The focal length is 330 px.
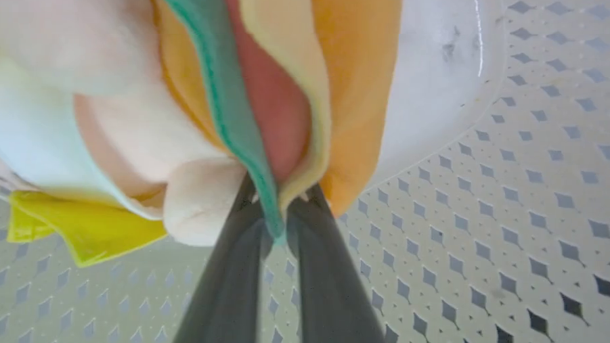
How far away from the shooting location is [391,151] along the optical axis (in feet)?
0.654

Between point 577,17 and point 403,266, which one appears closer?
point 577,17

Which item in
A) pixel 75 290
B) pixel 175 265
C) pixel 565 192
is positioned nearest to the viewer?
pixel 565 192

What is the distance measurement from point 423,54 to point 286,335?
0.523ft

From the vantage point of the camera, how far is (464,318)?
14.3 cm

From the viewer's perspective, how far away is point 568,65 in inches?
5.47

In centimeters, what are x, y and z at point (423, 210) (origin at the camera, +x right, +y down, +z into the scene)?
(6.1, 2.0, 18.1)

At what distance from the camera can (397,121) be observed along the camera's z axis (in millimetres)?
194

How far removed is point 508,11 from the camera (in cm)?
15.2

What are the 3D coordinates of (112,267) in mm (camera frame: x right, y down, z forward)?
(-110, 55, 188)

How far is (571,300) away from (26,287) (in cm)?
22.7

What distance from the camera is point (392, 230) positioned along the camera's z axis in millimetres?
181

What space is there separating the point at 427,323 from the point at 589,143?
99mm

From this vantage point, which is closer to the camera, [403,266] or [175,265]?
[403,266]

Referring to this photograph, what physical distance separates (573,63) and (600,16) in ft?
0.077

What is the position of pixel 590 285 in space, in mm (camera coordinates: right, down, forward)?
(102, 41, 125)

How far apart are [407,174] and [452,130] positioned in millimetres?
36

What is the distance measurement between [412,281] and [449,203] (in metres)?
0.045

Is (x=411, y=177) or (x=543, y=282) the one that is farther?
(x=411, y=177)

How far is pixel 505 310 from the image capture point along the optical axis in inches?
5.40

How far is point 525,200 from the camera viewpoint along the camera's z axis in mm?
155

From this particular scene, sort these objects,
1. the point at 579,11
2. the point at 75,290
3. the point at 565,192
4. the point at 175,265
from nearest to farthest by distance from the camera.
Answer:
the point at 579,11
the point at 565,192
the point at 75,290
the point at 175,265

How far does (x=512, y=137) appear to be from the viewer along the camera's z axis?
0.169 meters
